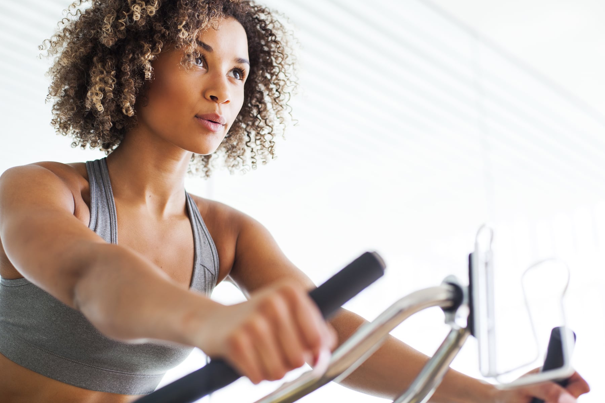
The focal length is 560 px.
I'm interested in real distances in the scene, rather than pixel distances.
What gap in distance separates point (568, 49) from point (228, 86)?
3356 millimetres

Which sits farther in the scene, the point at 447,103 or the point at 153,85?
the point at 447,103

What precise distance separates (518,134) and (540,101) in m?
0.30

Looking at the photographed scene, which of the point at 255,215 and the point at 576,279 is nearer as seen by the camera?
the point at 255,215

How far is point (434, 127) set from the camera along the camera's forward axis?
411 centimetres

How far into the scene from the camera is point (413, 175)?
4262 mm

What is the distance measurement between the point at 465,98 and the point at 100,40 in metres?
3.21

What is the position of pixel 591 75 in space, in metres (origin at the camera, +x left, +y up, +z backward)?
(-2.13, 0.93, -4.15)

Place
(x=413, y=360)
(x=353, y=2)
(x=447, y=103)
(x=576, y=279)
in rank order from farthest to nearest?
(x=576, y=279) → (x=447, y=103) → (x=353, y=2) → (x=413, y=360)

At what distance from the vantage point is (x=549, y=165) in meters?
4.72

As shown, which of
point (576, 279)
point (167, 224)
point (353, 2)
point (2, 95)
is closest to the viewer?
point (167, 224)

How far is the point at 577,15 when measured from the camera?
11.5 ft

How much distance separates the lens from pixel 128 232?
1.21 metres

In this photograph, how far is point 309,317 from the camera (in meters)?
0.42

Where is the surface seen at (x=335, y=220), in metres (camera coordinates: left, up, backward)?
(-0.25, -0.14, -4.18)

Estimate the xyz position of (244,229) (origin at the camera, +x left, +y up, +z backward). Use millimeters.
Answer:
(145, -69, -1398)

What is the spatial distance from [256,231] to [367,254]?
0.82 meters

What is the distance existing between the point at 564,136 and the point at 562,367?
447 centimetres

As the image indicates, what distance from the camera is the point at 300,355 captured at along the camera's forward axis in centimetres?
42

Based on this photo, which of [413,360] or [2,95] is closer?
[413,360]

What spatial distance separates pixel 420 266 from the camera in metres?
4.72

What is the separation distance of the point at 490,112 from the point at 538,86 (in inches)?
17.9

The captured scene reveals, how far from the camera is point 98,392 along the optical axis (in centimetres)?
112
